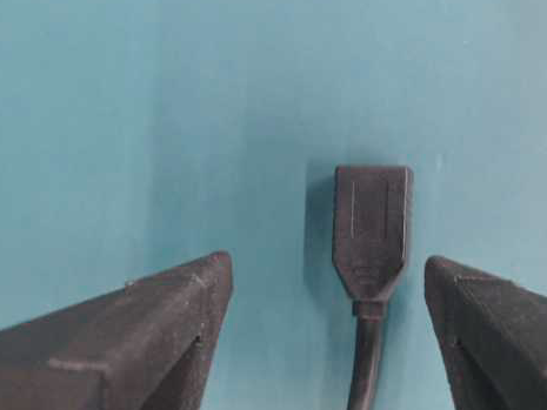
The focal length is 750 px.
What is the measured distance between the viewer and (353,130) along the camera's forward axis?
0.178 metres

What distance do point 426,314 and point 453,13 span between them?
0.071m

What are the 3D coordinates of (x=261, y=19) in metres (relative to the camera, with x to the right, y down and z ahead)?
(-0.003, -0.044, 0.180)

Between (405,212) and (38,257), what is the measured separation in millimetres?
90

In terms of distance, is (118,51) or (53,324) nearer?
(53,324)

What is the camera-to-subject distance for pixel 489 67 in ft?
0.574

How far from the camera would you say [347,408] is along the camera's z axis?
0.176 meters

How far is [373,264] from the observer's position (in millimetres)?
162

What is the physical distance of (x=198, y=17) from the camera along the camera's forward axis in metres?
0.181

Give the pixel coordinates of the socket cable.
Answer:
(372, 230)

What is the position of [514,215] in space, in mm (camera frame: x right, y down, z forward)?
(57, 2, 174)

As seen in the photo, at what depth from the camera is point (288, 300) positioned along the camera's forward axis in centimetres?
17.9

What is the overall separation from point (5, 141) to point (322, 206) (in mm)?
79

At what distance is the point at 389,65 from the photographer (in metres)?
0.177

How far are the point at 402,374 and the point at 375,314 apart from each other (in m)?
0.022

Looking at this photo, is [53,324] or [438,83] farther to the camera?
[438,83]

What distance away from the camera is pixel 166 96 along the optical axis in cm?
18.2
